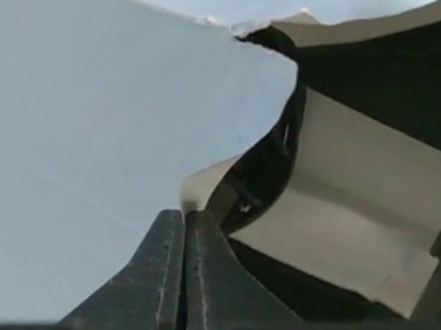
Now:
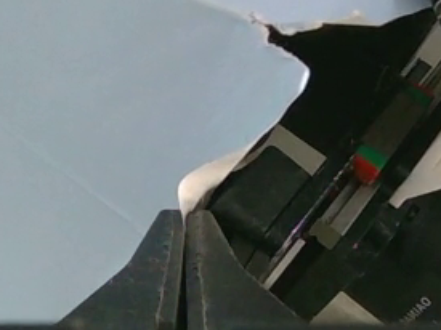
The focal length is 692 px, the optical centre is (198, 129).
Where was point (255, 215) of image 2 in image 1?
moved
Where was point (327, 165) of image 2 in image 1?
moved
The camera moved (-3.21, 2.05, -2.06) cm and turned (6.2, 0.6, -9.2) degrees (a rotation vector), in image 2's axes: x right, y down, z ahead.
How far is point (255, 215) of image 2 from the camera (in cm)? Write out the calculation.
Same point in image 1: it moved, so can't triangulate
Depth by eye ~ 14.4 cm
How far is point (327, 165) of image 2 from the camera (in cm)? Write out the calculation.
Same point in image 1: it moved, so can't triangulate
Depth by eye ~ 15.4 cm
